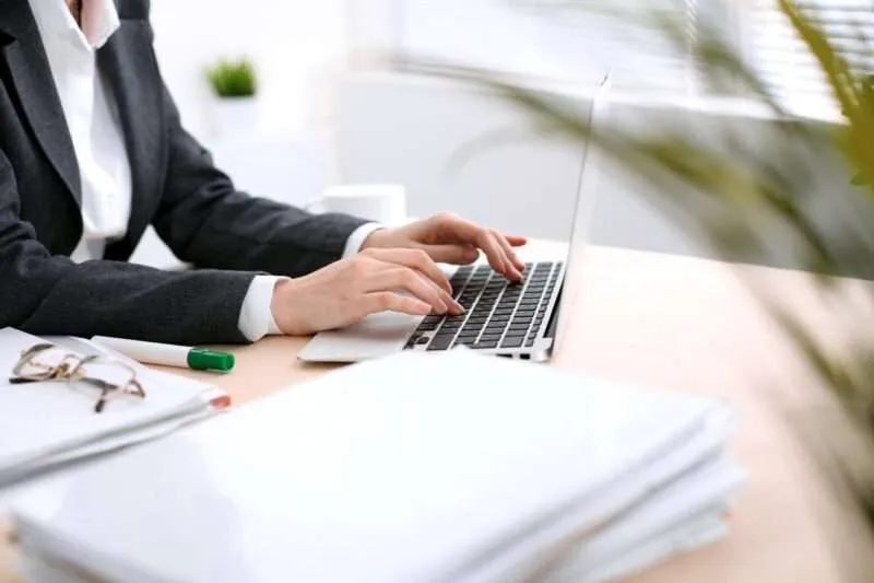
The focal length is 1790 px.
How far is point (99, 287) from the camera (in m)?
1.545
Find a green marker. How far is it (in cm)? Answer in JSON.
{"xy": [169, 354], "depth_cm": 145.9}
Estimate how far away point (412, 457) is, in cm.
108.0
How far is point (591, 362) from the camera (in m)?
1.431
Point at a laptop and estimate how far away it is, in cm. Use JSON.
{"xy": [486, 298], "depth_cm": 159.4}
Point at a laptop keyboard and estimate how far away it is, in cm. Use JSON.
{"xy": [493, 310], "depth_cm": 154.6}
